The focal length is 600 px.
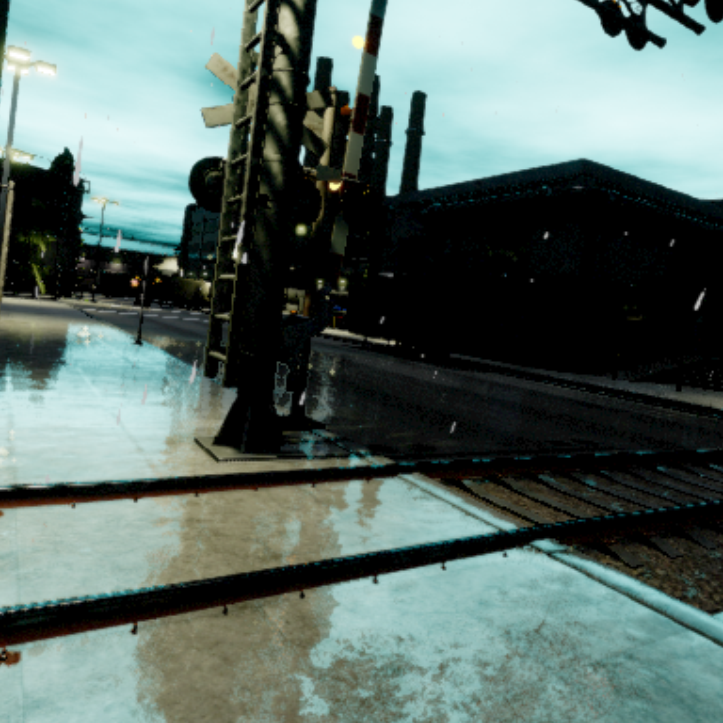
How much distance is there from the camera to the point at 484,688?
10.5ft

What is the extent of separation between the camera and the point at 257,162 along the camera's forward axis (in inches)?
265

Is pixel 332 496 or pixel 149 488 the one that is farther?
pixel 332 496

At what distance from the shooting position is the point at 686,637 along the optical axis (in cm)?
392

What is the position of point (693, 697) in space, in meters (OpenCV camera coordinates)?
(1.78, 1.79, 3.27)

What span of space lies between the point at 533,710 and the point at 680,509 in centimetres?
432

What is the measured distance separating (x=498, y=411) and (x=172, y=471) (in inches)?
407

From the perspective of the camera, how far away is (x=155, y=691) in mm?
2968

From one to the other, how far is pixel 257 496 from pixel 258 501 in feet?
0.54

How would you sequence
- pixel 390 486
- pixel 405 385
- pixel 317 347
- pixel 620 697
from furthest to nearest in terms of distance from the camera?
pixel 317 347 → pixel 405 385 → pixel 390 486 → pixel 620 697

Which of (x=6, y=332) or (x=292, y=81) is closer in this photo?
(x=292, y=81)

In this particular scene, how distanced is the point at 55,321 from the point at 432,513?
25.0 m

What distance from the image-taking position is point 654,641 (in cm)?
383

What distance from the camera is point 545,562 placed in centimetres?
495

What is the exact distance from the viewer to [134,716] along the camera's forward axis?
2.80 m

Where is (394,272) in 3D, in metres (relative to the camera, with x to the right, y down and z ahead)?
(2.50, -6.68, 44.11)

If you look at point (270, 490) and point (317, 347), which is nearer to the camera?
point (270, 490)

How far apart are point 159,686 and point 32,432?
17.7 feet

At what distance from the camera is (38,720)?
8.95 ft

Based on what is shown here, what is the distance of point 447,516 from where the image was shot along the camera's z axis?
5.84 meters

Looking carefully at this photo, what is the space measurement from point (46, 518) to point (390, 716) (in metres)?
3.25

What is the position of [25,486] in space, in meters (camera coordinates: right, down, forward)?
(-2.68, 0.99, 5.09)

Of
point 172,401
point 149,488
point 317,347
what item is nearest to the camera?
point 149,488
